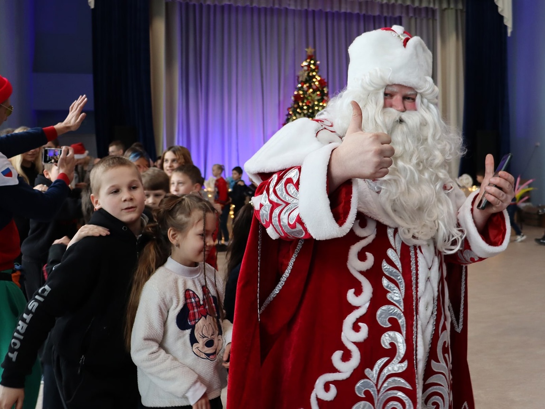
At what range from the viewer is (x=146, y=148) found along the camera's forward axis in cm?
1091

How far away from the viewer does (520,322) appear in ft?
15.2

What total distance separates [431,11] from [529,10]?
2439 mm

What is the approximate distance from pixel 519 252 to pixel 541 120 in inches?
214

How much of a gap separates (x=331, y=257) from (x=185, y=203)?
781mm

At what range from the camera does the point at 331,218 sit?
1190mm

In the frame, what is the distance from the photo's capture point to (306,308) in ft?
4.55

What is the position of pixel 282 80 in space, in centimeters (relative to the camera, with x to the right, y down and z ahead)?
(22, -268, 1211)

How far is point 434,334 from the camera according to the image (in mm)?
1434

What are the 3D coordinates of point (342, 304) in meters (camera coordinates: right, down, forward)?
(0.17, 0.25, 1.37)

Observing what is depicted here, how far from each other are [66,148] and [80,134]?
9771mm

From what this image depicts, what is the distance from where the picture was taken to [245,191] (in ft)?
31.5

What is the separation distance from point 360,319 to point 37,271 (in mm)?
2571

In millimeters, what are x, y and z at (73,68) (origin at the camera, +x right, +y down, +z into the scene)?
(-4100, -2799, 11597)

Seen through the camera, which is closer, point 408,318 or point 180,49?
point 408,318

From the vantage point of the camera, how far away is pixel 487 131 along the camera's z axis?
12.1m

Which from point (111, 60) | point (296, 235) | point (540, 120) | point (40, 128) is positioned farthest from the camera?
point (540, 120)

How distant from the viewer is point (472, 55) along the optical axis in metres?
12.3

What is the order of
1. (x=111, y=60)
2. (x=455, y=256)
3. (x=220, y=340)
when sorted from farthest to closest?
(x=111, y=60), (x=220, y=340), (x=455, y=256)

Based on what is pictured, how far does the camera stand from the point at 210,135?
1184cm

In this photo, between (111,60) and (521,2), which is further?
(521,2)

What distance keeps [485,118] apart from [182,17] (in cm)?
696

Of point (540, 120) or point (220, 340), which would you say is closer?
point (220, 340)
